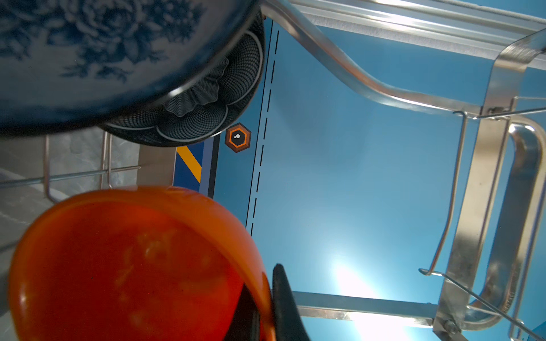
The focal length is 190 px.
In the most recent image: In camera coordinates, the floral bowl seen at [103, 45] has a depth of 0.070 m.
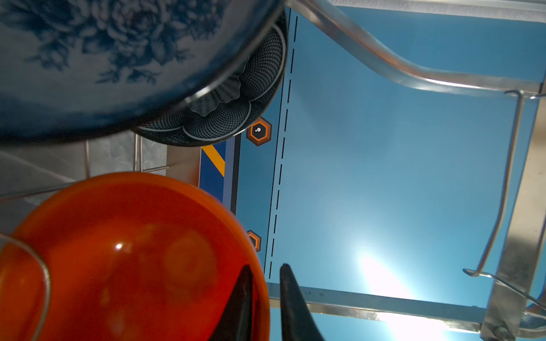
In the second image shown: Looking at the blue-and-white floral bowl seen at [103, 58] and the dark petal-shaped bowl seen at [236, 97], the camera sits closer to the blue-and-white floral bowl.
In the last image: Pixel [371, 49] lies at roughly 0.153 m from the camera.
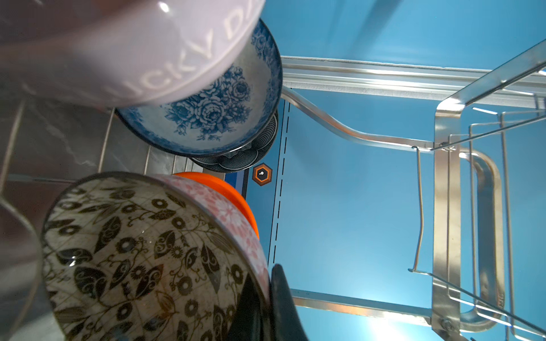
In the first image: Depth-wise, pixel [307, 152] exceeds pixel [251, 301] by 0.270 m.
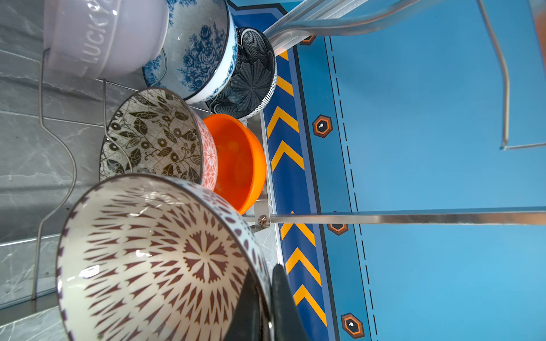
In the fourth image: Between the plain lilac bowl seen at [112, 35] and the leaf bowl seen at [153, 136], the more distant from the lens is the leaf bowl.
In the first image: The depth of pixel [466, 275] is 0.172 m.
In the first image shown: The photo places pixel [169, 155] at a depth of 0.165 m.
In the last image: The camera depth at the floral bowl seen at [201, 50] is 0.241 m.
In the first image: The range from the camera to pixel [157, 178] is 0.167 m.
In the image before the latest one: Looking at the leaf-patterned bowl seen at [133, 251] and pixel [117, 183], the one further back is the leaf-patterned bowl seen at [133, 251].
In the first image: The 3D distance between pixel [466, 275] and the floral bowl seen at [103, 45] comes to 0.292 m.
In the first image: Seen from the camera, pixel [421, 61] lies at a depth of 0.327 m.
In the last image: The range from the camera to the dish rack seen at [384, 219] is 0.199 m.
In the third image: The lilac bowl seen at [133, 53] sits 0.045 m from the camera.
